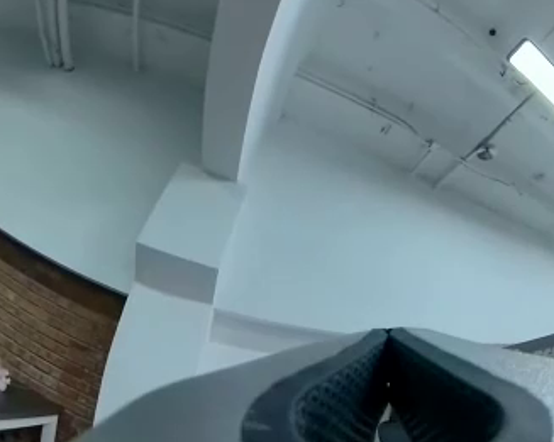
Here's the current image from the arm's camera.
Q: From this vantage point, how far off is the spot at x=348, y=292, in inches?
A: Depth: 60.9 in.
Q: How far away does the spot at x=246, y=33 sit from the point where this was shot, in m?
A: About 0.852 m.
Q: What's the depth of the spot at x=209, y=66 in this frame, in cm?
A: The camera is 101.5 cm from the spot at x=209, y=66.
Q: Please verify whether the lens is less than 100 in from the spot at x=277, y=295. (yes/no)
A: yes
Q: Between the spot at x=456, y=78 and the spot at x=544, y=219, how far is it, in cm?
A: Looks like 245.5 cm.
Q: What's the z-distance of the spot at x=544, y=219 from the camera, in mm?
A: Its depth is about 2136 mm.
